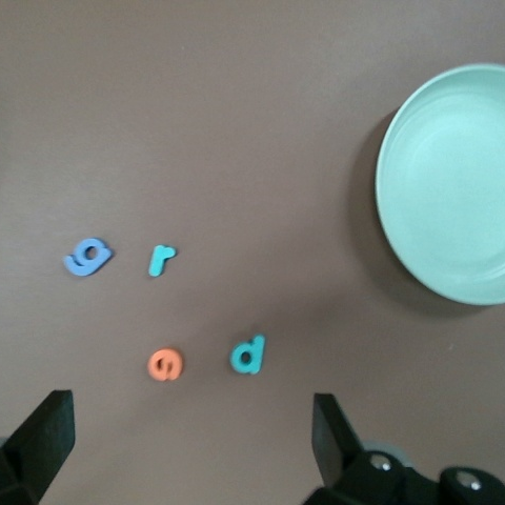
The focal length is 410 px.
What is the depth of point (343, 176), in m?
0.350
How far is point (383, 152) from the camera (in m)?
0.323
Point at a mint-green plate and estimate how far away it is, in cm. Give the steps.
Pixel: (467, 174)
Opposite edges: (466, 66), (466, 302)
Span in pixels = 302 - 66 = 236 px
Actual span ≈ 19.5 cm
Depth = focal length · actual span / span in pixels = 410 · 19.5 / 236 = 33.9 cm
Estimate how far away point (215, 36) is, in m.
0.338
